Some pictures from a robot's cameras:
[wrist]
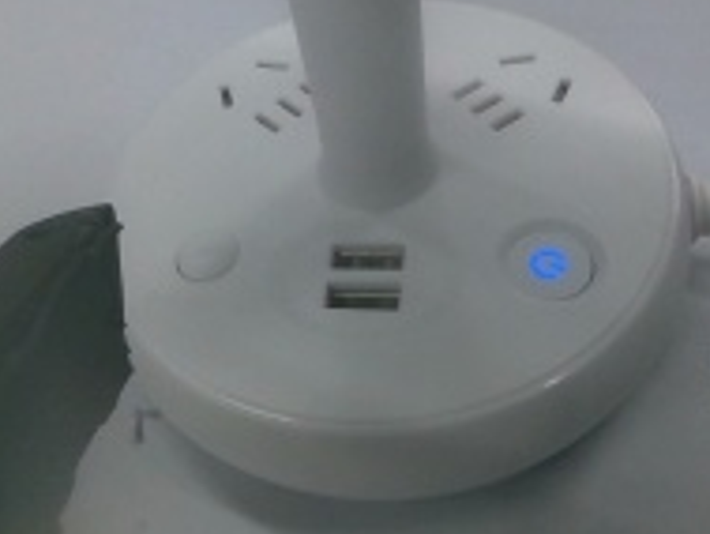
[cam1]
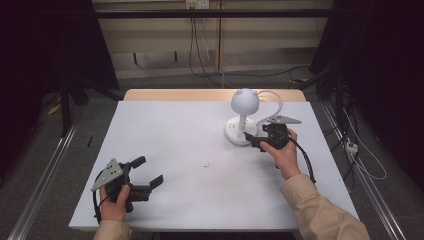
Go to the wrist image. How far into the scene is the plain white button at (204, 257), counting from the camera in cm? About 15.1 cm from the camera.
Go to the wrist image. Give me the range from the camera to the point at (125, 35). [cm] Its depth is about 24.9 cm.
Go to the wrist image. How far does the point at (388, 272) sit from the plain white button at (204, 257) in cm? Somewhere around 3.4 cm.
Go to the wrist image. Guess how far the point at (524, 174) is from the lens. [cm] I'd estimate 15.4 cm.
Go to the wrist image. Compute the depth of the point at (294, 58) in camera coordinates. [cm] I'd say 18.4 cm.
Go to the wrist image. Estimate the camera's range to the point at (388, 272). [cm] About 14.3 cm.
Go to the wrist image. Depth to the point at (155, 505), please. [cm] I'd say 15.5 cm.
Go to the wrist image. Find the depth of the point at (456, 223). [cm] I'd estimate 14.8 cm.
